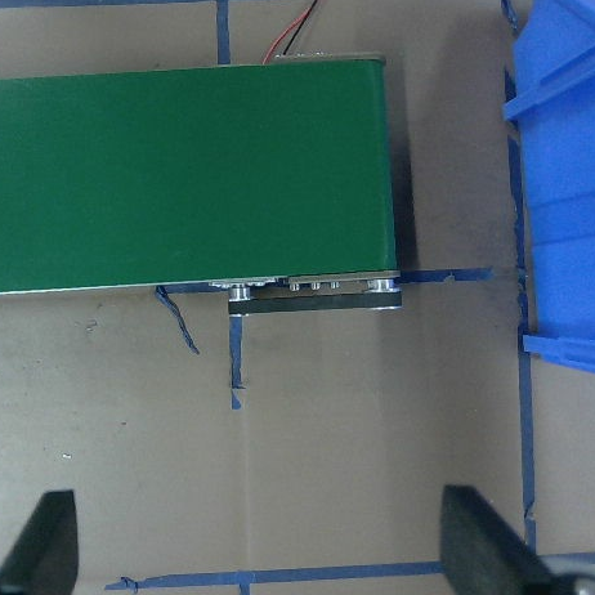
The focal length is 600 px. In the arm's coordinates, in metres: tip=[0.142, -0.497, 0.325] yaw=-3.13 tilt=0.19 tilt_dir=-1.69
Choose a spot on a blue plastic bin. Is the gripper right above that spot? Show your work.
Blue plastic bin: at (564, 108)
Spot straight below the gripper: (219, 386)
Gap right in the picture ≈ 0.248 m
Gap up in the picture ≈ 0.197 m
Picture right, in the arm's axes = (cos(yaw), sin(yaw)) = (cos(-3.13), sin(-3.13)) = (-1.000, -0.012)
Picture up, in the arm's axes = (-sin(yaw), cos(yaw)) = (0.012, -1.000)
Move = gap right × picture right + gap up × picture up = 0.248 × (-1.000, -0.012) + 0.197 × (0.012, -1.000) = (-0.246, -0.200) m
Goal = tip + move = (0.142, -0.497) + (-0.246, -0.200) = (-0.104, -0.697) m
Distance to move = √((-0.246)² + (-0.200)²) = 0.317 m
Lined up (within 0.02 m)? 0.317 ≥ 0.02, so no
